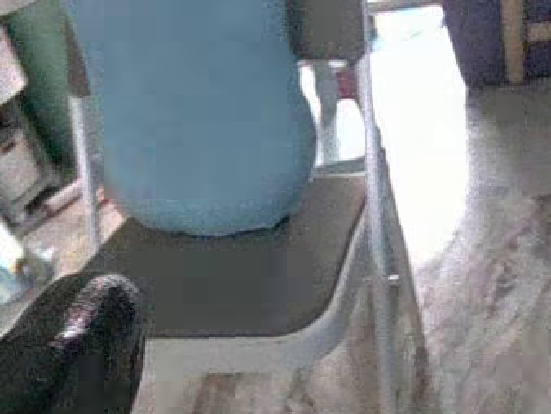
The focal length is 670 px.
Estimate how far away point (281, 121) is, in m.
0.768
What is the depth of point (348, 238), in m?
0.774
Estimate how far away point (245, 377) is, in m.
1.185
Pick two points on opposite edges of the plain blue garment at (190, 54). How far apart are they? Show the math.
Actual size ≈ 24.7 cm
Opposite edges: (89, 70), (287, 40)
Apparent size = √((287 − 89)² + (70 − 40)²) = 200 px
